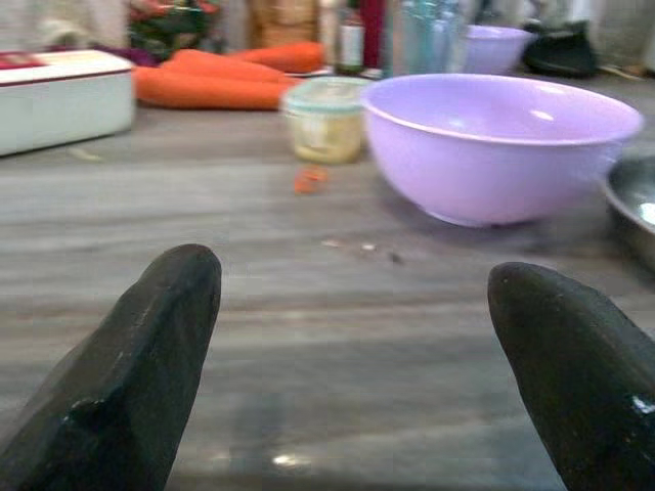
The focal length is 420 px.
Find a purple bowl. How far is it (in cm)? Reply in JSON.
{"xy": [491, 142], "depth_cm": 17.7}
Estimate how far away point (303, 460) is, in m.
0.128
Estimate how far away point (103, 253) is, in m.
0.218
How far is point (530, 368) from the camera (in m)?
0.084
